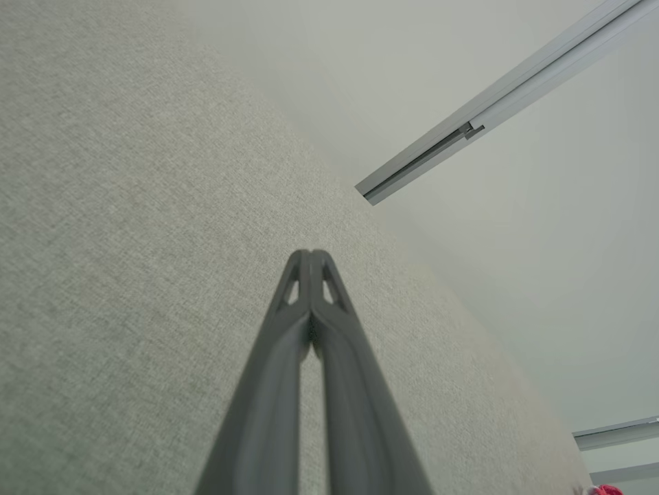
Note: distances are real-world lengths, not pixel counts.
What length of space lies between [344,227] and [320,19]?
16.92 inches

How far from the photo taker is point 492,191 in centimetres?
68.5

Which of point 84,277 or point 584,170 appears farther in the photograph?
point 584,170

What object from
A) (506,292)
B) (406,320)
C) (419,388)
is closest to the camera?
(419,388)

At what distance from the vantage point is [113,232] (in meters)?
0.16

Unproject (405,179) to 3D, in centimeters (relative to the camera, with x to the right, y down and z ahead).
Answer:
(15.9, -14.4, 70.6)

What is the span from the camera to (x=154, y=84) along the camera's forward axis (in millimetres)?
230

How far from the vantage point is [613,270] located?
0.73 metres

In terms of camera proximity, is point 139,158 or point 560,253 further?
point 560,253

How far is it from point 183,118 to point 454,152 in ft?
1.82

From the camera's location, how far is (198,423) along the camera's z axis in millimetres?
144

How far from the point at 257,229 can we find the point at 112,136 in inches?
3.93

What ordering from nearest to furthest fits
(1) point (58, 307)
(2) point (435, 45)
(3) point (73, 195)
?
(1) point (58, 307) → (3) point (73, 195) → (2) point (435, 45)

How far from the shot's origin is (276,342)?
0.07 meters

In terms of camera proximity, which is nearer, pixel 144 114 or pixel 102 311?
pixel 102 311

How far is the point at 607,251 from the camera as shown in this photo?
708 mm

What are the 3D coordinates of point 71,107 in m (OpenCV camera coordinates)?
(-0.140, -0.076, 0.171)

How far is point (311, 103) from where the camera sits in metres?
0.64

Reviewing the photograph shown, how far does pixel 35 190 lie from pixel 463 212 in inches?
28.23

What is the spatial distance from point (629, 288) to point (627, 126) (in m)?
0.38

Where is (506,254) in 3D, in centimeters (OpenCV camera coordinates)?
(39.4, 1.4, 75.9)

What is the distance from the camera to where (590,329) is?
0.82m

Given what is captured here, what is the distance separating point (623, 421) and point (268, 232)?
1.29 meters
